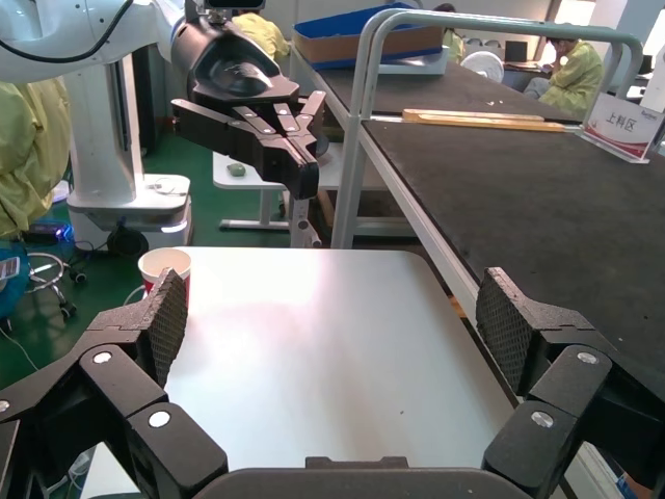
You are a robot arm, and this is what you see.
<question>If I'm looking through this camera, how far away is the spot at pixel (201, 161)? Reply in plain English.</question>
<answer>Its depth is about 141.5 in.</answer>
<question>Tell me how far into the scene the spot at pixel (40, 241) sits, measured from the camera. Reply in plain English.</question>
<answer>Approximately 90.7 in.</answer>
<question>Say the depth of the spot at pixel (524, 436). Reply in plain English.</question>
<answer>Roughly 3.1 in from the viewpoint.</answer>
<question>Of the two, the spot at pixel (32, 467) and the spot at pixel (601, 253), which one is farther back? Reply in plain English.</question>
<answer>the spot at pixel (601, 253)</answer>
